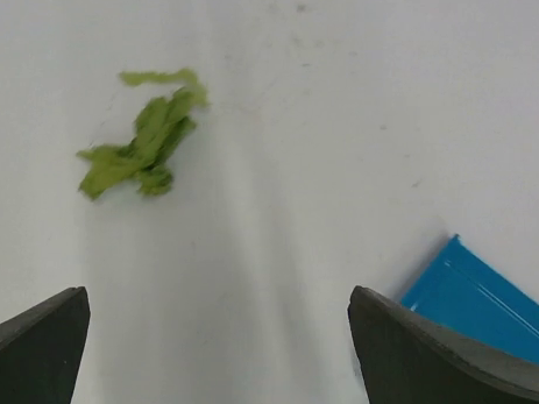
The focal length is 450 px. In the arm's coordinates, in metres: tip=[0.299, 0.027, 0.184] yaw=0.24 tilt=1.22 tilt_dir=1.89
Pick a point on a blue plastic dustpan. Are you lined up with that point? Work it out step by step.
Blue plastic dustpan: pixel (460, 292)
Spot straight below the gripper: (270, 340)
Gap right in the image ≈ 0.121 m
Gap up in the image ≈ 0.025 m
Image right, in the arm's axes = (cos(yaw), sin(yaw)) = (cos(0.24), sin(0.24)) = (0.971, 0.238)
Image up, in the arm's axes = (-sin(yaw), cos(yaw)) = (-0.238, 0.971)
Move = gap right · image right + gap up · image up = 0.121 · (0.971, 0.238) + 0.025 · (-0.238, 0.971) = (0.112, 0.053) m
New position = tip + move = (0.299, 0.027) + (0.112, 0.053) = (0.411, 0.080) m
Distance to move = √(0.112² + 0.053²) = 0.124 m
Lined up (within 0.02 m)? 0.124 ≥ 0.02, so no
